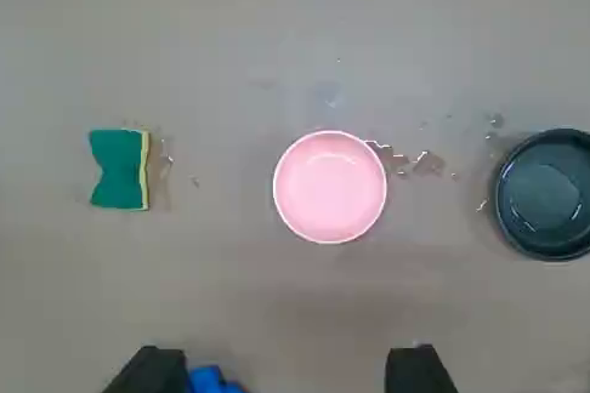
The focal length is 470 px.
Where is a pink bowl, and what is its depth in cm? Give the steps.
Pixel: (330, 187)
Edge pixels: (273, 187), (386, 187)
Apparent size = 386 - 273 = 113 px
True size ~ 13.9 cm
Depth = focal length * true size / apparent size = 470 * 13.9 / 113 = 57.8 cm
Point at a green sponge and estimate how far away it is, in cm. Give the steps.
Pixel: (119, 151)
Edge pixels: (119, 129), (119, 208)
Apparent size = 208 - 129 = 79 px
True size ~ 10.0 cm
Depth = focal length * true size / apparent size = 470 * 10.0 / 79 = 59.5 cm
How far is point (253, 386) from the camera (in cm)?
65.2
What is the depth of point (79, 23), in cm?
59.9
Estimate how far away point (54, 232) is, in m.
0.636
